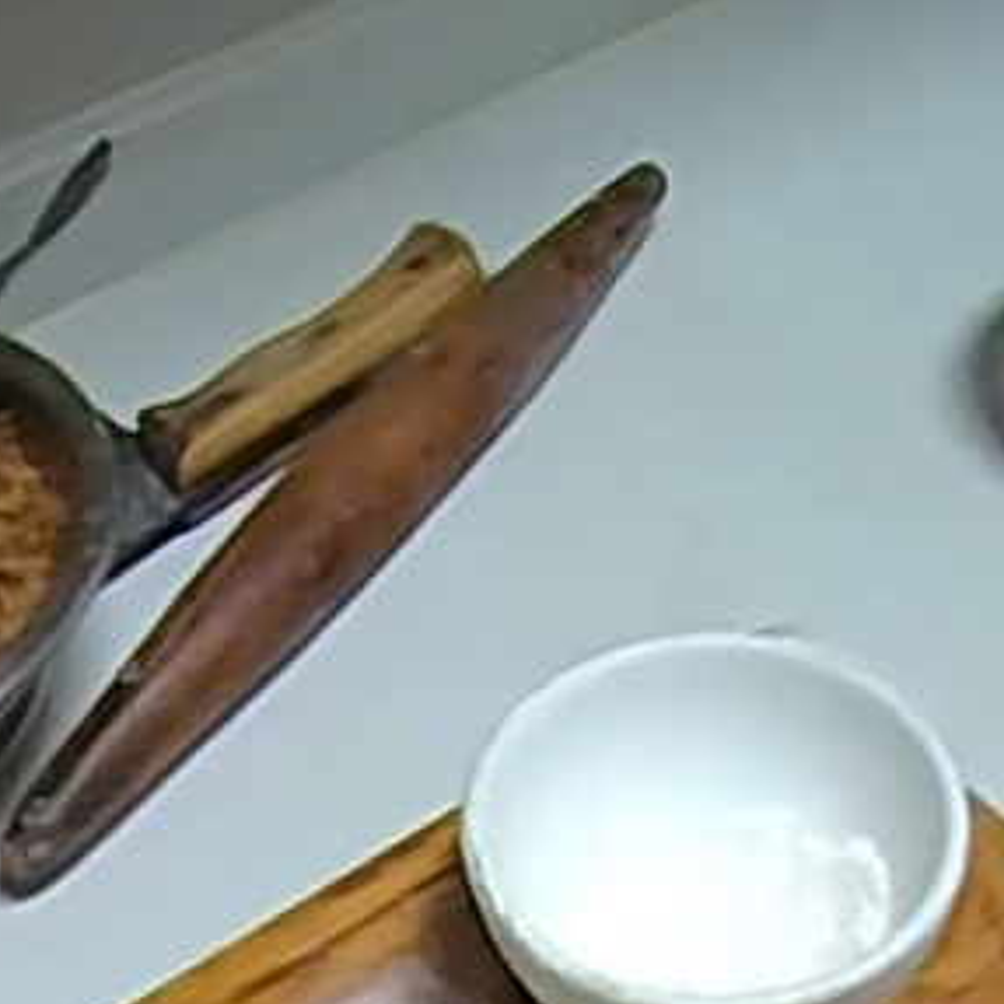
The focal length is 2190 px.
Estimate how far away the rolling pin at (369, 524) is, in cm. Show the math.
Opposite edges: (662, 170), (0, 878)
Physical size: about 26.4 cm
Size in the image = sqrt((662 - 0)^2 + (878 - 170)^2) = 969 px
Distance = focal length * physical size / size in the image = 2190 * 26.4 / 969 = 59.7 cm
